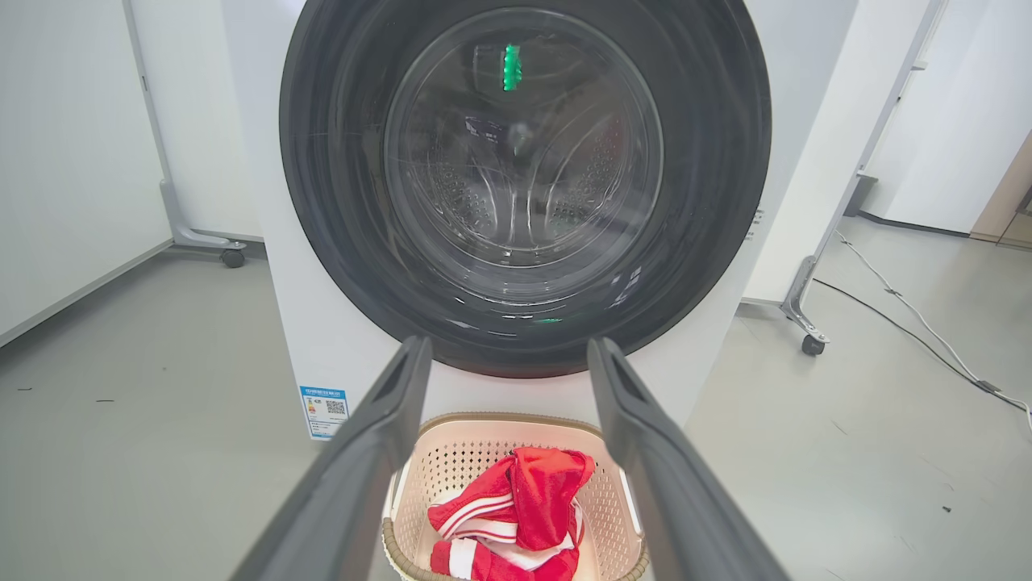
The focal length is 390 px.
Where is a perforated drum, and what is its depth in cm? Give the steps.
Pixel: (523, 185)
Edge pixels: (423, 54), (623, 254)
Apparent size = √((623 − 423)² + (254 − 54)²) = 283 px
Physical size ≈ 29.5 cm
Distance from the camera = focal length × physical size ÷ apparent size = 390 × 29.5 ÷ 283 = 40.7 cm
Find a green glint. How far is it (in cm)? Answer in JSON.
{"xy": [510, 65], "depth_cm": 37.7}
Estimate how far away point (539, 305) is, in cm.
47.3
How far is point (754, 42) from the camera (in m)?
0.31
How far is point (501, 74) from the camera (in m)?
0.38
